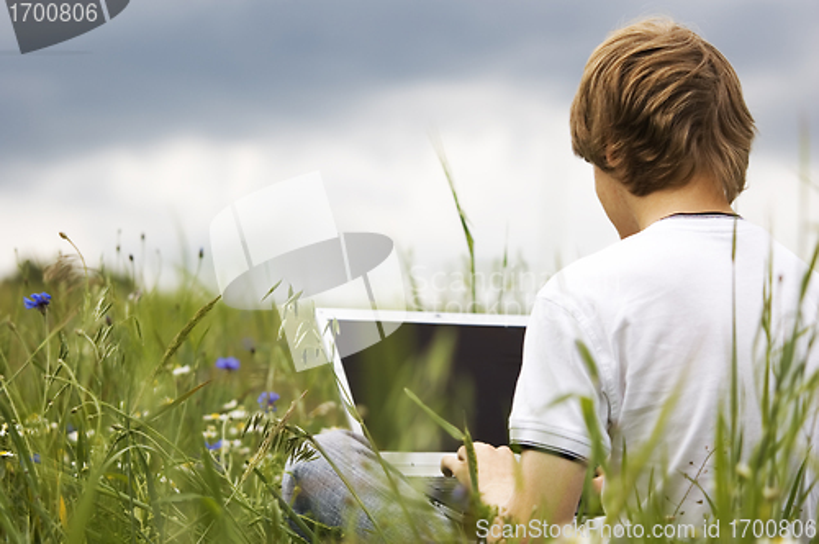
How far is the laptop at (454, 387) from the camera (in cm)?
278.8
